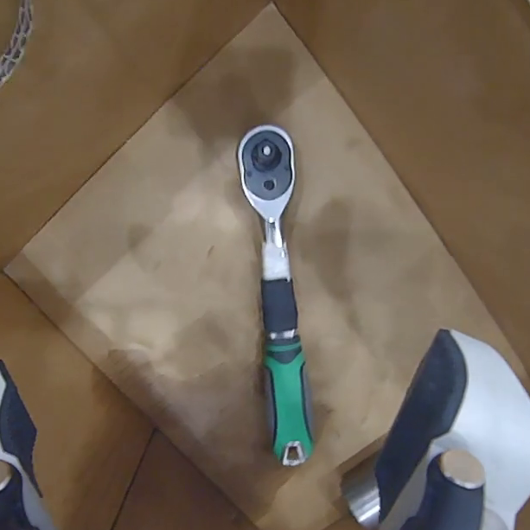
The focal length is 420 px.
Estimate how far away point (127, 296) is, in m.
0.263
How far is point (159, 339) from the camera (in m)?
0.271
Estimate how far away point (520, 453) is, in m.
0.081
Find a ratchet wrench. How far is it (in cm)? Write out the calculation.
Pixel: (276, 296)
Edge pixels: (263, 125), (291, 466)
Size in pixels = sqrt((291 - 263)**2 + (466 - 125)**2) = 342 px
True size ~ 20.8 cm
Depth = focal length * true size / size in pixels = 420 * 20.8 / 342 = 25.5 cm
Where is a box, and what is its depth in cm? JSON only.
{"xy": [108, 35], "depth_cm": 14.1}
